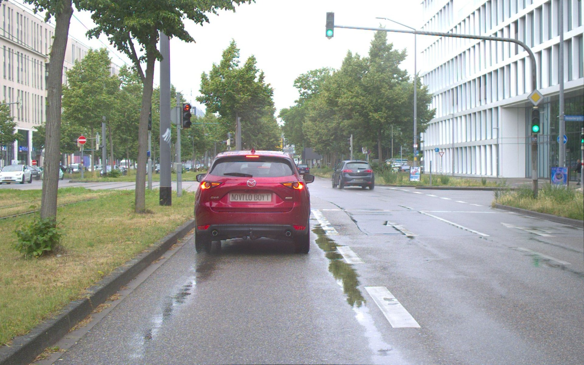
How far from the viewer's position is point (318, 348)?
8.20 meters

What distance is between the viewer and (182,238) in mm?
18061

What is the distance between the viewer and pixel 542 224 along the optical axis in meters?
25.3

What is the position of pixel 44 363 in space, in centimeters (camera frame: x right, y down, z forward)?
(-183, 136, 774)

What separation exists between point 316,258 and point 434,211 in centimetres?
1554

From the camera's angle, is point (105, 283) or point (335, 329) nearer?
point (335, 329)

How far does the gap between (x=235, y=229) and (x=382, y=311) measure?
5.70 meters

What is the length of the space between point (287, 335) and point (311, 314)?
1187mm

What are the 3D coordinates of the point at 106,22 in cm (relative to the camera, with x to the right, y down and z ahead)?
(-409, -345, 2318)

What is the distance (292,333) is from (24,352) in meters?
2.48

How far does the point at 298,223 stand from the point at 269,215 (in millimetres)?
468

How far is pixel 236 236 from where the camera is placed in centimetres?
1594

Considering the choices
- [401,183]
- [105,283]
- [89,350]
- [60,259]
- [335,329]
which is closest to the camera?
[89,350]

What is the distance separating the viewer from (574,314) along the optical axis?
10325 mm

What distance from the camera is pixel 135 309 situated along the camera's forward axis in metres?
10.6

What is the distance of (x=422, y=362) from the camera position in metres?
7.95

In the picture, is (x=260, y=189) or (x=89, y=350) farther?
(x=260, y=189)

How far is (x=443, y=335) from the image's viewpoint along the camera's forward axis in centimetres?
903

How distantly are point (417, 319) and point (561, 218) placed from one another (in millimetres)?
18698

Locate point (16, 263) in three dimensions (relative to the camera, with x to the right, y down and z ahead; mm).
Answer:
(-3618, 1118, 13772)

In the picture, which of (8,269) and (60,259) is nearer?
(8,269)

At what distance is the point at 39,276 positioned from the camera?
12.0 meters

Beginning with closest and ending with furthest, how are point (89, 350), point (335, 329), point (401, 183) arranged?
point (89, 350) → point (335, 329) → point (401, 183)
